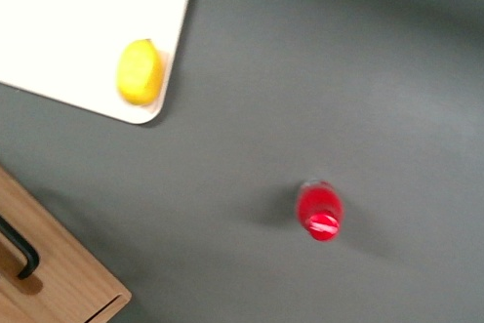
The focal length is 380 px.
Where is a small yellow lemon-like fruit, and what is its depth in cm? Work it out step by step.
Location: (141, 66)
Edges: (140, 40), (140, 104)
Size in the image = 104 − 40 = 64 px
Physical size ≈ 7.7 cm
Distance from the camera = focal length × physical size / size in the image = 380 × 7.7 / 64 = 45.7 cm
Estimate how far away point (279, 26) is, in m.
0.49
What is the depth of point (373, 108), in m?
0.51
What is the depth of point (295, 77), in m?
0.50
